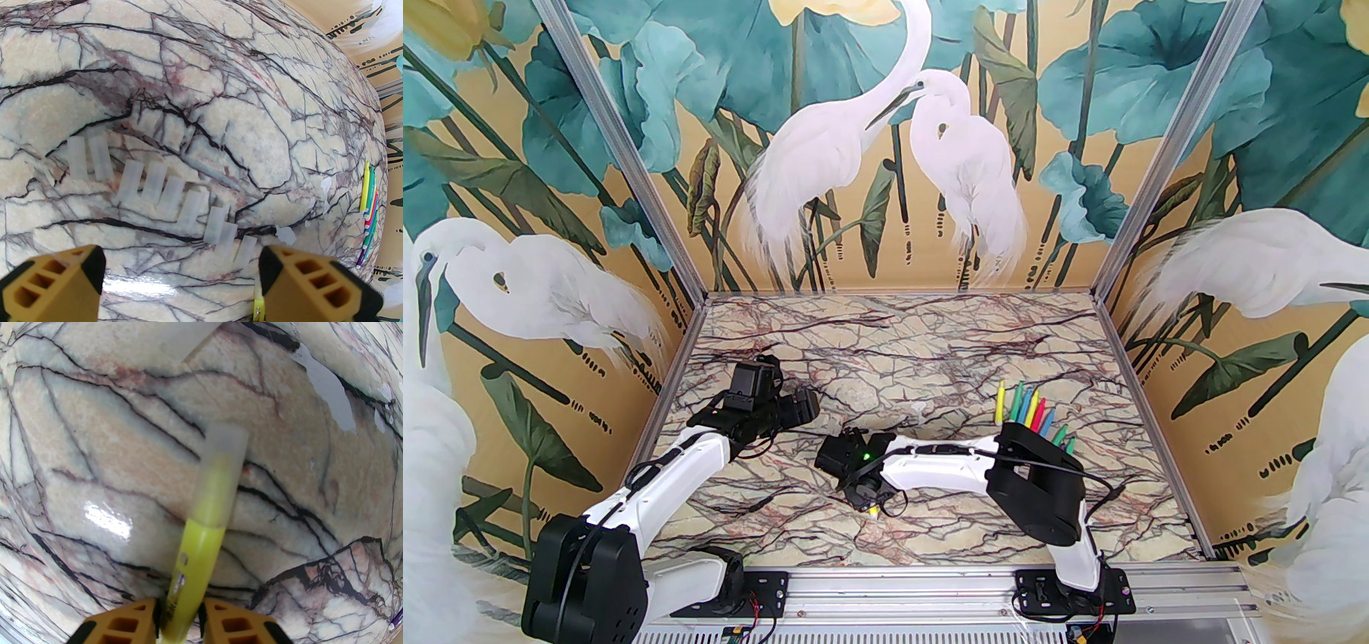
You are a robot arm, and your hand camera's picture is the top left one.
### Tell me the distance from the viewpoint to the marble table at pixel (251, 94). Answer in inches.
Around 9.2 in.

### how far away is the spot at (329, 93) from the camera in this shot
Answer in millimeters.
Around 303 mm.

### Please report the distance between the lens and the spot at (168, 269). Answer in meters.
Around 0.177 m.

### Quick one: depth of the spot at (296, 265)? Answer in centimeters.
Around 6.7 cm.

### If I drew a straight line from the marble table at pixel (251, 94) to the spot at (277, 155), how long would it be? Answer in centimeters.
Around 7.9 cm.

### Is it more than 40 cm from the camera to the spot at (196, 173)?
No.

